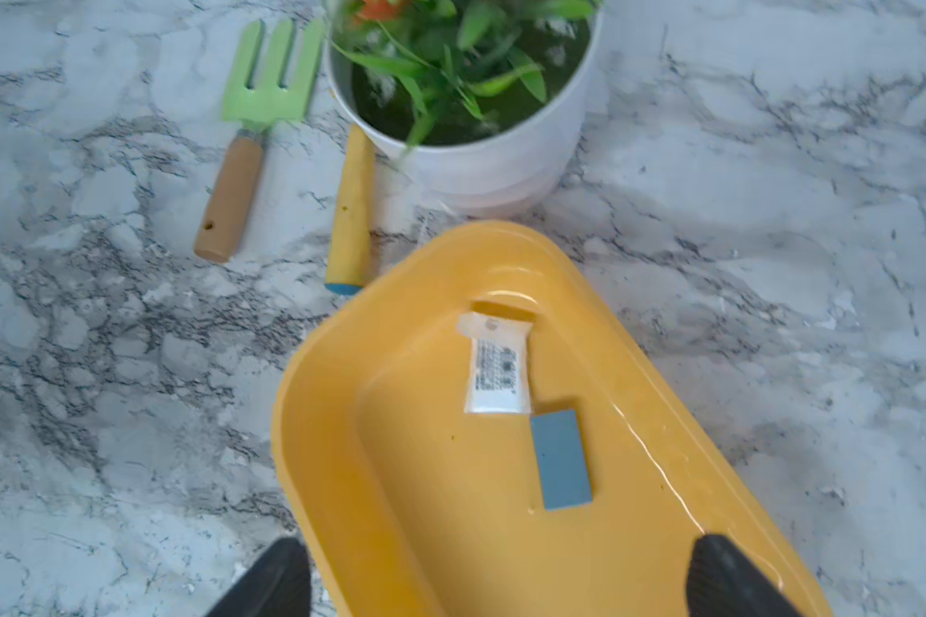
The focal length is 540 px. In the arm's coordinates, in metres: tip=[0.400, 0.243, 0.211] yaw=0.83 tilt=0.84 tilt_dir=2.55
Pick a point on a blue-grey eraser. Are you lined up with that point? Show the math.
Blue-grey eraser: at (558, 440)
Where the gripper would land if it went straight down: (549, 514)
Gap right in the image ≈ 0.006 m
Gap up in the image ≈ 0.034 m
Image right, in the arm's axes = (cos(yaw), sin(yaw)) = (cos(0.83), sin(0.83)) = (0.675, 0.738)
Image up, in the arm's axes = (-sin(yaw), cos(yaw)) = (-0.738, 0.675)
Move = gap right · image right + gap up · image up = 0.006 · (0.675, 0.738) + 0.034 · (-0.738, 0.675) = (-0.021, 0.027) m
Goal = tip + move = (0.400, 0.243) + (-0.021, 0.027) = (0.379, 0.270) m
Distance to move = √((-0.021)² + 0.027²) = 0.034 m
Lined up (within 0.02 m)? 0.034 ≥ 0.02, so no
